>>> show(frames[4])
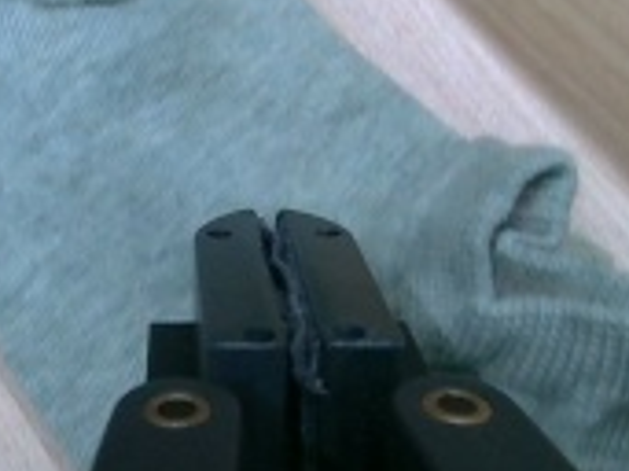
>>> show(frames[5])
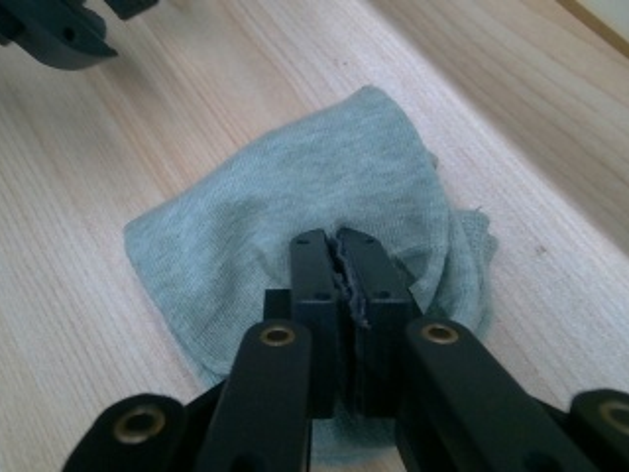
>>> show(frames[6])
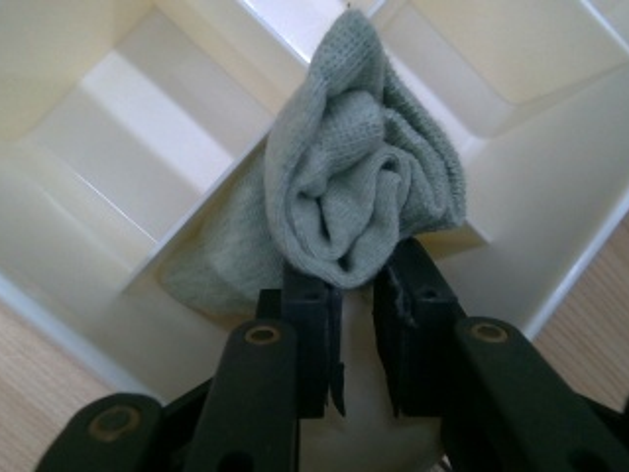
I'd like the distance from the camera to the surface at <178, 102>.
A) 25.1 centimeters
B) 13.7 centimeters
B) 13.7 centimeters
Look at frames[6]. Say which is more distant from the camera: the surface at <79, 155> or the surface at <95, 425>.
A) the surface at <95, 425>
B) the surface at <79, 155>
B) the surface at <79, 155>
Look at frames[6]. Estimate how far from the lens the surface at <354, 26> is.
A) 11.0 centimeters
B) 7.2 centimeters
B) 7.2 centimeters
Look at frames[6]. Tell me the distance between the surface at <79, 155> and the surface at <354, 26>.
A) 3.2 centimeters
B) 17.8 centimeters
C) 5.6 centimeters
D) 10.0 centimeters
D) 10.0 centimeters
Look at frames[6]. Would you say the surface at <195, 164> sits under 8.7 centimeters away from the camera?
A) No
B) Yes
A) No
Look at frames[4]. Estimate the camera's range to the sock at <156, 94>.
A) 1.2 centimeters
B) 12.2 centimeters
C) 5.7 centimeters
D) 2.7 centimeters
B) 12.2 centimeters
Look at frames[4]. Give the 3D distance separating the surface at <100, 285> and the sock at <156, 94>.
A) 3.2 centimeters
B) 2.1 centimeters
A) 3.2 centimeters
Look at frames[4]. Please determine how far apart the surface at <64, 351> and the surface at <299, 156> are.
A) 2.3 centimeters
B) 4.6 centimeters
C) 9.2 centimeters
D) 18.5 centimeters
B) 4.6 centimeters
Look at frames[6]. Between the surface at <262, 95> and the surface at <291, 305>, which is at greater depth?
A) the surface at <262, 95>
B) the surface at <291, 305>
A) the surface at <262, 95>
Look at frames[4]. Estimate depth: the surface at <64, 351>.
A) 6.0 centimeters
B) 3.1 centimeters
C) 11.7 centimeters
C) 11.7 centimeters
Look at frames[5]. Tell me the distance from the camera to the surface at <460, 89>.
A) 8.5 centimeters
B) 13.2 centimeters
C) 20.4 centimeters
B) 13.2 centimeters
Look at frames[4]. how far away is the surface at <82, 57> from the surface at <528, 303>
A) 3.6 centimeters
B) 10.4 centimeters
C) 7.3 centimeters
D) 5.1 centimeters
C) 7.3 centimeters
